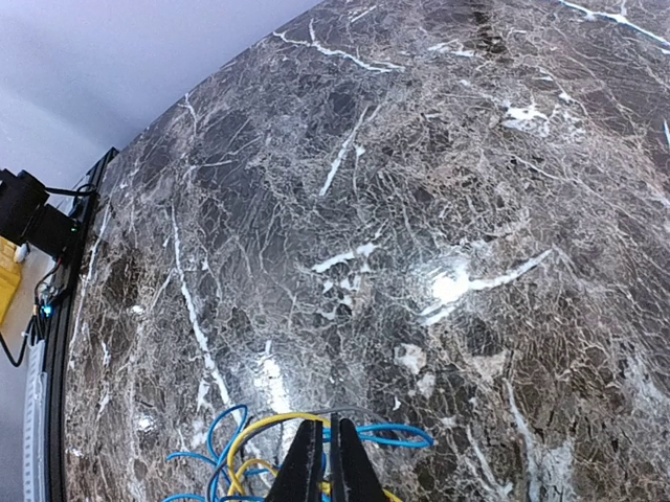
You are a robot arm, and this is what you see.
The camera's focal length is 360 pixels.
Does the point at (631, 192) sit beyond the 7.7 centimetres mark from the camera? yes
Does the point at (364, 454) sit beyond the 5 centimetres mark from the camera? yes
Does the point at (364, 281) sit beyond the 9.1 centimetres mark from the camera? yes
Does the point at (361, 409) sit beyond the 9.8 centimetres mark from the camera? yes
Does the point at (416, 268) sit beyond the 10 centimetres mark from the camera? yes
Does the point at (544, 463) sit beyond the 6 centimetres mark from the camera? yes
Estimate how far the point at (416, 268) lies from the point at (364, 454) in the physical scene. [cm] 11.7 centimetres
